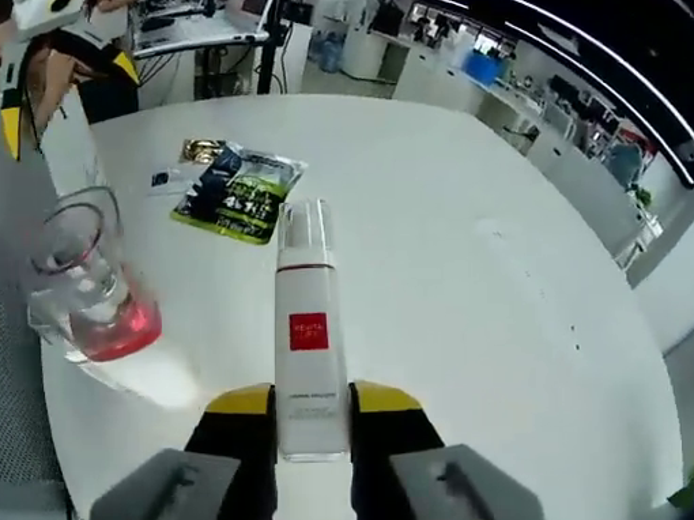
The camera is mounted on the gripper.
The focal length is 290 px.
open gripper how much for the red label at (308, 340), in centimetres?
1.5 cm
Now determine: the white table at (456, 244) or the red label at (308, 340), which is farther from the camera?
The white table
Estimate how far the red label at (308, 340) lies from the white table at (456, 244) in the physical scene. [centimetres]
30.8 cm
